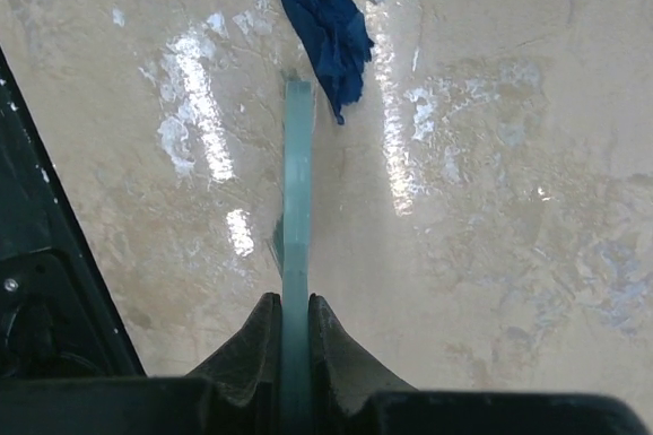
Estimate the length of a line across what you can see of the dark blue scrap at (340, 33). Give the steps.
Real span ≈ 3.4 cm
Endpoints: (306, 49), (364, 22)
Apparent span = √((364 − 306)² + (49 − 22)²) = 64 px
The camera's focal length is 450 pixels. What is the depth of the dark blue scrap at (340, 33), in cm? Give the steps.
Depth = focal length × real span / apparent span = 450 × 3.4 / 64 = 23.9 cm
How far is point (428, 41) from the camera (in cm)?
24.4
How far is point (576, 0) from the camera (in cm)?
23.4
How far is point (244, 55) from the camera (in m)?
0.249
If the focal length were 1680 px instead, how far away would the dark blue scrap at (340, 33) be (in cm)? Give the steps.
Depth = focal length × real span / apparent span = 1680 × 3.4 / 64 = 89.2 cm
